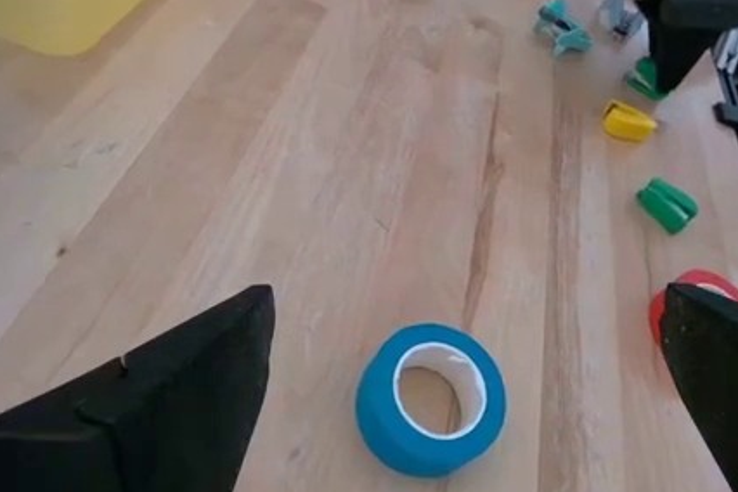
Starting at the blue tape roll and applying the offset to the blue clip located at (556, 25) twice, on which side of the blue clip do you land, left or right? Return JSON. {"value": "right"}
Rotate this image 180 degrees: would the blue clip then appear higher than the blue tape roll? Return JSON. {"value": "no"}
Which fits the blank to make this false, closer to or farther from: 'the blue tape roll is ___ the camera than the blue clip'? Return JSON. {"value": "farther from"}
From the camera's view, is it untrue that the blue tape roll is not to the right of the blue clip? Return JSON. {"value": "no"}
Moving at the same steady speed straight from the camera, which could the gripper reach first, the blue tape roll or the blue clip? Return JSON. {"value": "the blue tape roll"}
